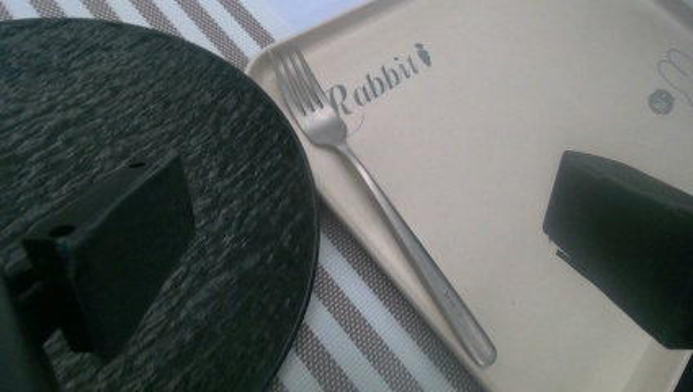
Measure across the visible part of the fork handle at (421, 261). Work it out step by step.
Actual span ≈ 13.1 cm
Edges: (343, 144), (490, 364)
Span in the image = √((490 − 343)² + (364 − 144)²) = 265 px
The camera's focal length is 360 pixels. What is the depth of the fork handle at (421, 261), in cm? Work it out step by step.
Depth = focal length × actual span / span in the image = 360 × 13.1 / 265 = 17.8 cm
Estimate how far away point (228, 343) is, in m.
0.14
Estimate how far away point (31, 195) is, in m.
0.15
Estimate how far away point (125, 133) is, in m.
0.17
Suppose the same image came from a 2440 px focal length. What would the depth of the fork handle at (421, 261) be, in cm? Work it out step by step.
Depth = focal length × actual span / span in the image = 2440 × 13.1 / 265 = 120.6 cm
